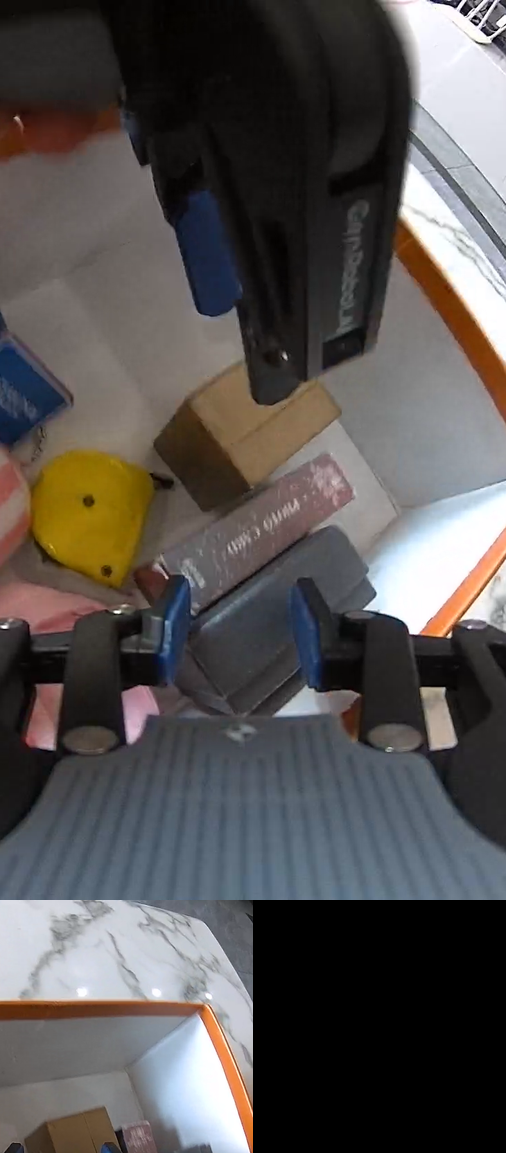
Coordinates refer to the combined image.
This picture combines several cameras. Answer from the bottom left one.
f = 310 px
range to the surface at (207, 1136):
204 millimetres
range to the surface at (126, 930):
398 millimetres
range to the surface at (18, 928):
305 millimetres
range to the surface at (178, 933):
471 millimetres
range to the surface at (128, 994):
331 millimetres
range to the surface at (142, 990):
347 millimetres
